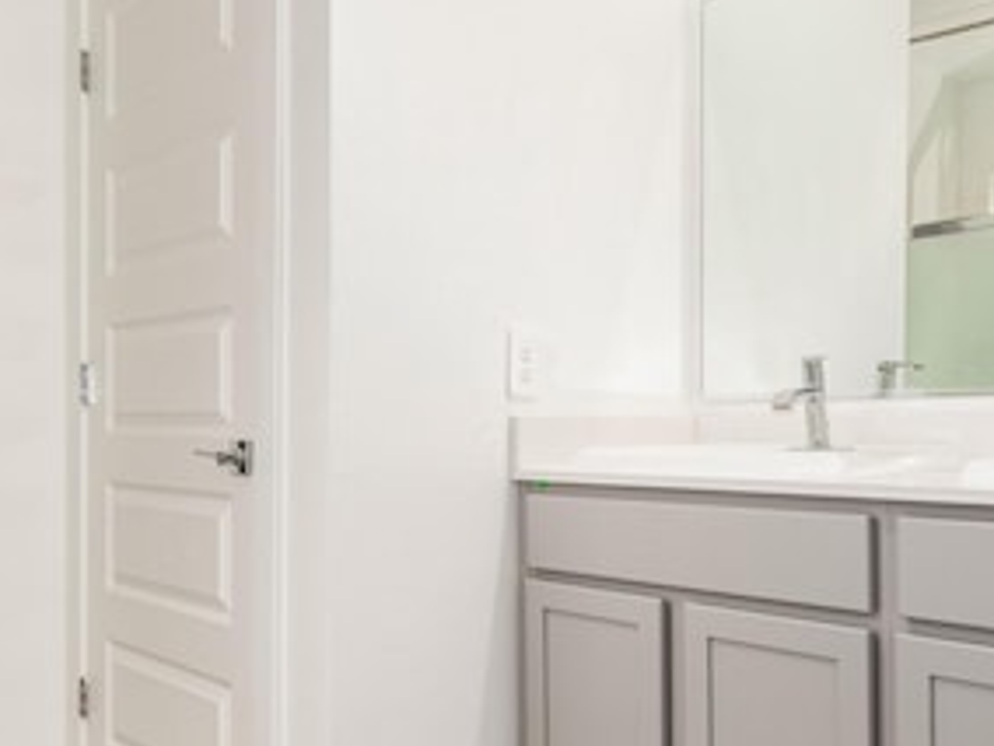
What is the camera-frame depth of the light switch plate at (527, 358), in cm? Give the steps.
Edge pixels: (525, 327), (524, 399)
Actual size across the line of sight ≈ 13.4 cm
Apparent size = √((525 - 524)² + (399 - 327)²) = 72 px
Focal length ≈ 1080 px
Distance from the camera = focal length · actual size / apparent size = 1080 · 13.4 / 72 = 201.0 cm
